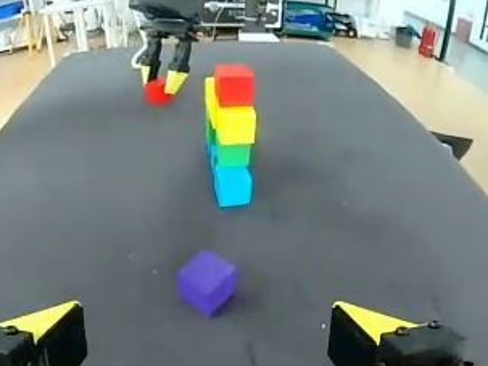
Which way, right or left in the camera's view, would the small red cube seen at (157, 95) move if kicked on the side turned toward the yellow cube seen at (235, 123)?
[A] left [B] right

A

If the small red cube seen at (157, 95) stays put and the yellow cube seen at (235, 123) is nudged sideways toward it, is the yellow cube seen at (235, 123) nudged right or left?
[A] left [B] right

A

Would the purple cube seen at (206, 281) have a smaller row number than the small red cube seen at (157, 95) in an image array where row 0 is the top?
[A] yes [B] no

B

